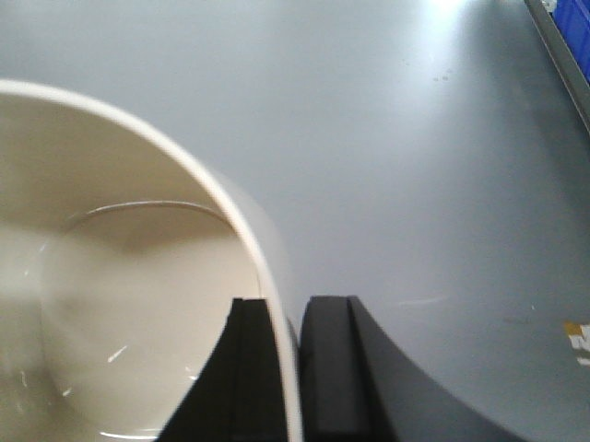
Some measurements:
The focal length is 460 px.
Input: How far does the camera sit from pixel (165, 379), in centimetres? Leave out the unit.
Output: 15.8
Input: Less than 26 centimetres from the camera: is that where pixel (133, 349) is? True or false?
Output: true
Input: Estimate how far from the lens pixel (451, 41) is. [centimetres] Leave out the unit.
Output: 181.5
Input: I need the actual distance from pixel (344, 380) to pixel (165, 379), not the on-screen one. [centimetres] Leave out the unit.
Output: 9.4
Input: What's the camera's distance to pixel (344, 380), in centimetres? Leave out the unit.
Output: 8.6
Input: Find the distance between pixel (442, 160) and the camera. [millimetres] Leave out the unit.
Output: 1426
